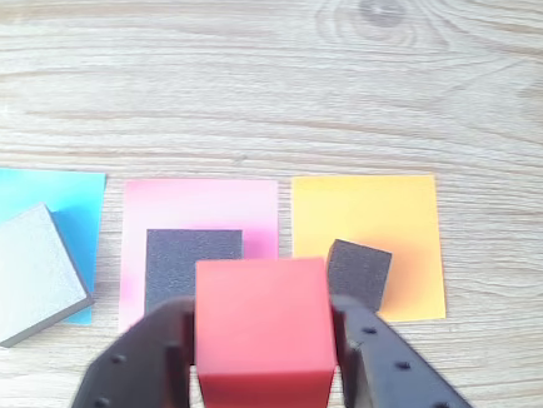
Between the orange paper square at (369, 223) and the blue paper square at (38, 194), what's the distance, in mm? 290 mm.
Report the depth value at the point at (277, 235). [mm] 377 mm.
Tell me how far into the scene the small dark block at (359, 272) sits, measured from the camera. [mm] 346 mm.
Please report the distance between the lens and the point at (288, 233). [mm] 379 mm.
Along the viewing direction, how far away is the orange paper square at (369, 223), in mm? 382 mm.
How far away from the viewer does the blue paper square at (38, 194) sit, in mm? 377 mm.
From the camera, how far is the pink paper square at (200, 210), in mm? 377 mm.
